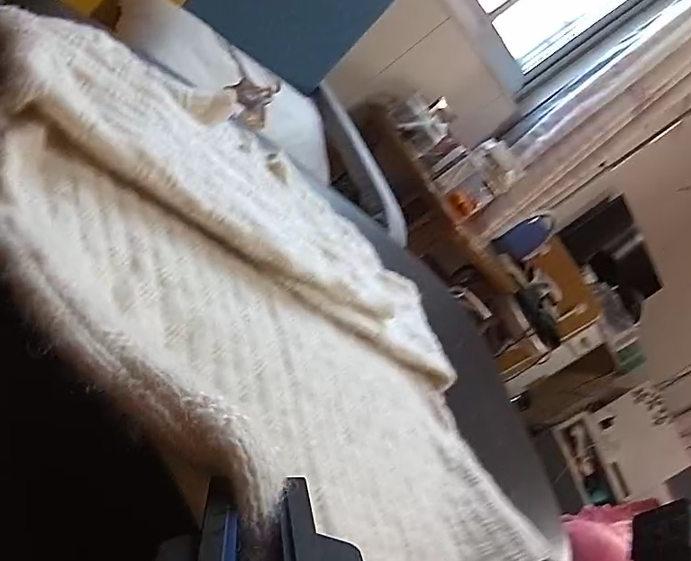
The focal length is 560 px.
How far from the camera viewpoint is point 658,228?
8.695ft

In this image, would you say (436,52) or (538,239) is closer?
(436,52)

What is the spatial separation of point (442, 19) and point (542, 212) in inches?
33.89

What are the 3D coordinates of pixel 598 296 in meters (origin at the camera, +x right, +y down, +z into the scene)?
(1.197, 0.050, 2.417)

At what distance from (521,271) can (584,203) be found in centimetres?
61.4

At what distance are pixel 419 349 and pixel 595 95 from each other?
156.3cm

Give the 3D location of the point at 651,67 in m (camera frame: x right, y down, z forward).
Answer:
(1.062, -0.736, 1.579)

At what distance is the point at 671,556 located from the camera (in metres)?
0.32

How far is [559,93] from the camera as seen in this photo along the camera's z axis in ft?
5.91

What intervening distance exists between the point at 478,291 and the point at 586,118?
27.97 inches

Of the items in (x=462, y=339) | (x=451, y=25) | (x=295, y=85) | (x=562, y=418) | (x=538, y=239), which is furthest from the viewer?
(x=562, y=418)

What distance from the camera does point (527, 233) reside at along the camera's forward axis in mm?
2163

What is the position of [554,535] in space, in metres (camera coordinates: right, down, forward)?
(0.297, 0.332, 0.659)

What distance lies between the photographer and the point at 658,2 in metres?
1.63

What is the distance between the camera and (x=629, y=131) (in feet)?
5.78

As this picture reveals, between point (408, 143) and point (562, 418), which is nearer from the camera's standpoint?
point (408, 143)

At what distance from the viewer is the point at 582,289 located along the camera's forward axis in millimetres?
2297

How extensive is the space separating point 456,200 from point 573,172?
587 millimetres

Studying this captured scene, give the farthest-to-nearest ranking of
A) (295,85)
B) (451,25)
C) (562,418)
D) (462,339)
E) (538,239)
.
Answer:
(562,418) → (538,239) → (451,25) → (295,85) → (462,339)

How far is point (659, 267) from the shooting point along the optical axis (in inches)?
111.14

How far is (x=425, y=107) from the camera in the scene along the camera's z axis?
5.206 feet

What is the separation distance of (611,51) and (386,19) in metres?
0.89

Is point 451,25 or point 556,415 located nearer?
point 451,25
